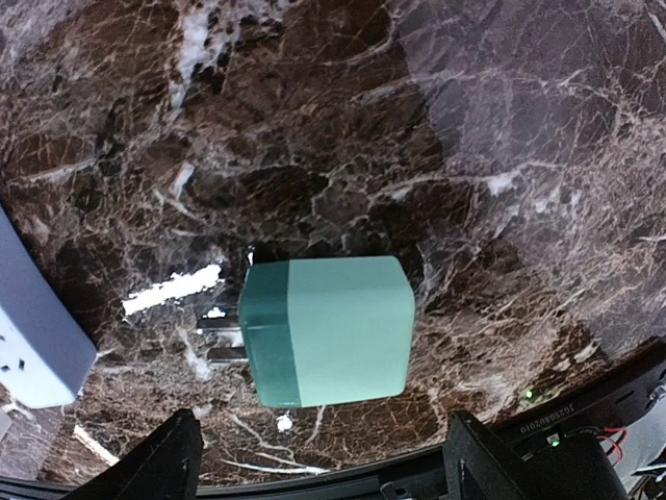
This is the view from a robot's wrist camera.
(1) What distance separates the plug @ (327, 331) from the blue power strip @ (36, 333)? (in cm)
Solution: 10.0 cm
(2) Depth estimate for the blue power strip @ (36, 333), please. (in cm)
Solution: 9.3 cm
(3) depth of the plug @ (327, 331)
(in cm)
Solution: 8.6 cm
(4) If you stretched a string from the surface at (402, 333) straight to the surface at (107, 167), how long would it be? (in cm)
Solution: 9.6 cm
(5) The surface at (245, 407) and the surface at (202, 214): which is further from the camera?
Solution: the surface at (245, 407)
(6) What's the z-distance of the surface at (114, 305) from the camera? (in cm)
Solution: 11.4 cm
